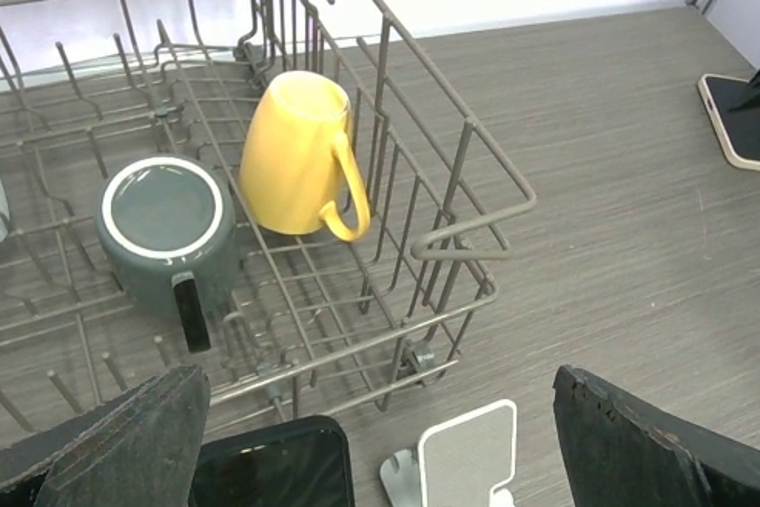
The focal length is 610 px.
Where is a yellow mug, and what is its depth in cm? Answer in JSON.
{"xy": [301, 153], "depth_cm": 42.0}
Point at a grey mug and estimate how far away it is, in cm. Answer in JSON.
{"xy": [168, 216], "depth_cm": 37.2}
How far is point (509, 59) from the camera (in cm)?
72.0
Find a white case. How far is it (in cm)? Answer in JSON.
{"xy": [745, 120], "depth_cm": 71.0}
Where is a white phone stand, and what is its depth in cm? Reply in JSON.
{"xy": [461, 504], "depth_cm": 36.9}
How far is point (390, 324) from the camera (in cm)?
50.3
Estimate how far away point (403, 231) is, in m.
0.56
